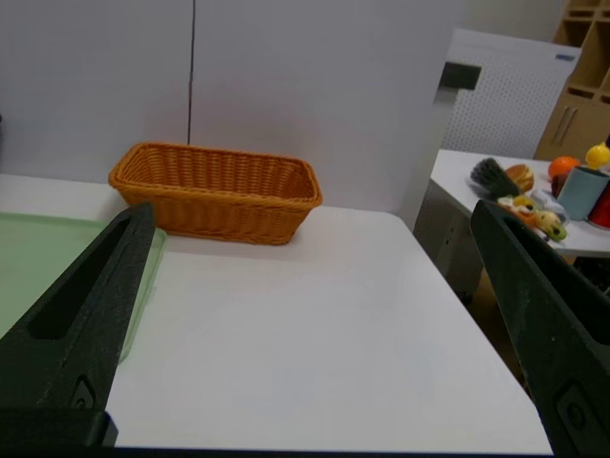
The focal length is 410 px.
* **direct distance the surface at (354, 43)–the surface at (203, 100):** 25.6 cm
* **the surface at (497, 166) depth beyond the surface at (359, 267):** 35.9 cm
* **d(the surface at (59, 23), the surface at (359, 267)):** 56.9 cm
